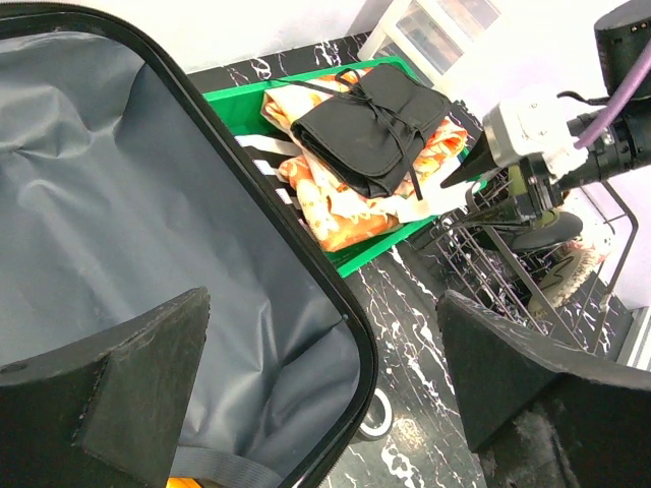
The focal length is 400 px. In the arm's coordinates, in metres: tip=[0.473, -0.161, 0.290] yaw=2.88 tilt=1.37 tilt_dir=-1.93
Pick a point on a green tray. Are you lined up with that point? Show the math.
Green tray: pixel (238, 104)
Going straight down, the gripper lands at: (202, 386)
Gap right in the picture: about -0.012 m, ignoring height (the point only appears right of the landing spot because of the viewpoint)
Gap up in the picture: about 0.306 m
Picture right, in the arm's axes = (cos(yaw), sin(yaw)) = (cos(2.88), sin(2.88)) = (-0.966, 0.259)
Picture up, in the arm's axes = (-sin(yaw), cos(yaw)) = (-0.259, -0.966)
Move = gap right * picture right + gap up * picture up = -0.012 * (-0.966, 0.259) + 0.306 * (-0.259, -0.966) = (-0.068, -0.299) m
New position = tip + move = (0.473, -0.161) + (-0.068, -0.299) = (0.405, -0.460) m
Length of the move = sqrt((-0.068)^2 + (-0.299)^2) = 0.307 m
Lined up (within 0.02 m)? 0.307 >= 0.02, so no
